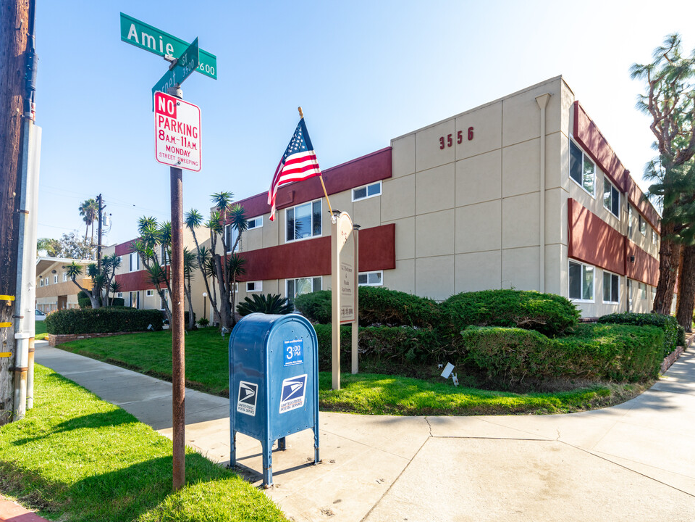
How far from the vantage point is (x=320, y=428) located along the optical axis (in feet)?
17.6

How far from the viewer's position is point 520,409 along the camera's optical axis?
6.09 m

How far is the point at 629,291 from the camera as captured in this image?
60.0 feet

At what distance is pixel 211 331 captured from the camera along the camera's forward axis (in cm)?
1898

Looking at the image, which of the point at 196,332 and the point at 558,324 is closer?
the point at 558,324

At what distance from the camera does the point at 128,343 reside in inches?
591

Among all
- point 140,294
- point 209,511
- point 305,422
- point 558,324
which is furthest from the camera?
point 140,294

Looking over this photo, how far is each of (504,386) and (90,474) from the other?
625cm

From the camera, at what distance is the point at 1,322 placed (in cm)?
548

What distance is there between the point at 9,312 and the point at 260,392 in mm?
4163

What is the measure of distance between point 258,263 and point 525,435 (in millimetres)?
14874

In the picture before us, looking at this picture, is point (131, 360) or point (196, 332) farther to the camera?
point (196, 332)

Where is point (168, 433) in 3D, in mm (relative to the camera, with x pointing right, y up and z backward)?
(-2226, -2135, -5191)

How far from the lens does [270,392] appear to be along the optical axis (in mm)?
3807

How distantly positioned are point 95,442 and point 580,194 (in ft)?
39.1

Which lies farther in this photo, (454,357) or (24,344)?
(454,357)

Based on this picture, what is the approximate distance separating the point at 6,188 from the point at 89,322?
1543 cm

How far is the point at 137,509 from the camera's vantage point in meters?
3.25

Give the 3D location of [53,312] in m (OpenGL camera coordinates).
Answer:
(-13.49, -2.38, -19.08)

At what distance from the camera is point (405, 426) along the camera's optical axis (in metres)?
5.39

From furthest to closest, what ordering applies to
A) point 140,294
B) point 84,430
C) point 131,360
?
1. point 140,294
2. point 131,360
3. point 84,430

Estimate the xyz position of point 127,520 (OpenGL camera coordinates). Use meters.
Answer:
(-1.67, -1.96, -3.16)

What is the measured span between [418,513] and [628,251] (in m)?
17.2
